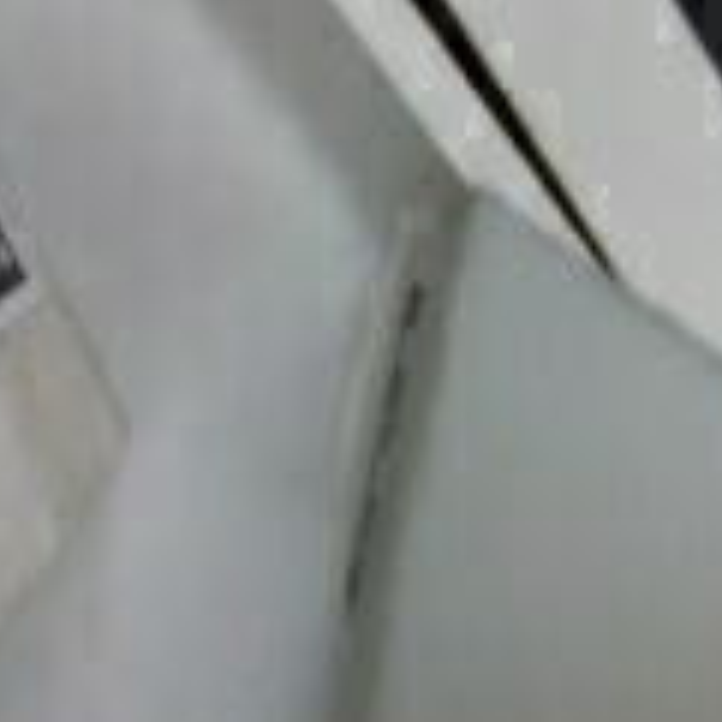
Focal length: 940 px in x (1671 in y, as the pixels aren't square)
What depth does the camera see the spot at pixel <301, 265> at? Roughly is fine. about 16 cm
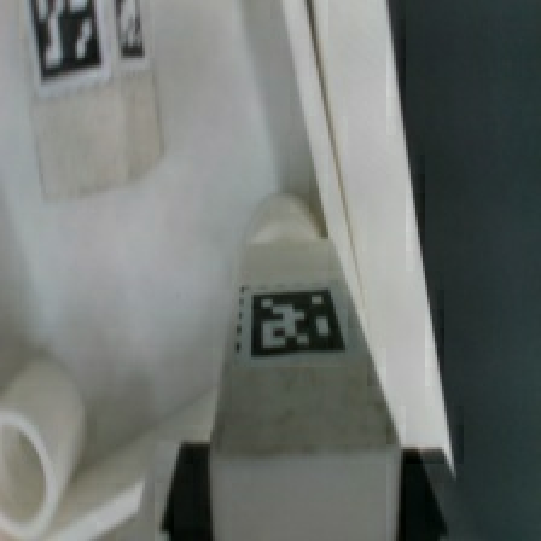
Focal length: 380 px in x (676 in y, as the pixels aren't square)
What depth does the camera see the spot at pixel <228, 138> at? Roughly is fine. about 15 cm
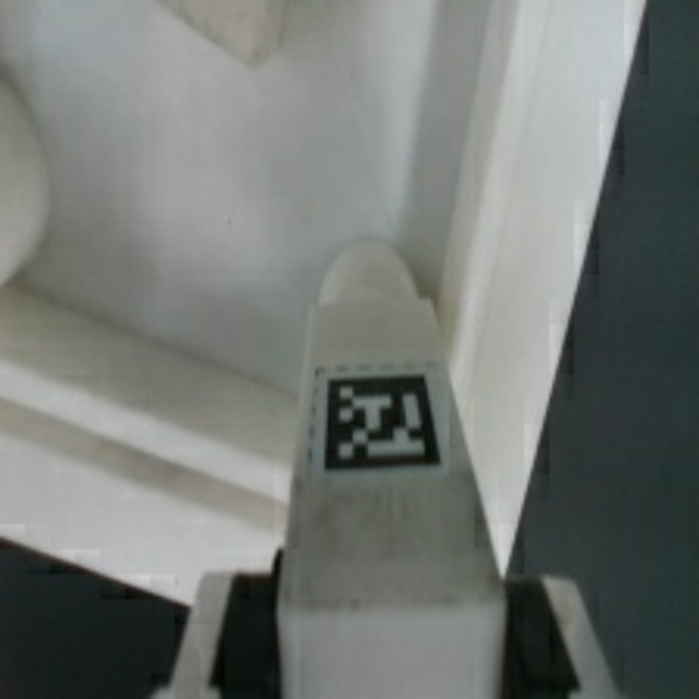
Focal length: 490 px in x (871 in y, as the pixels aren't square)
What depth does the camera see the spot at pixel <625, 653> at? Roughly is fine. about 19 cm
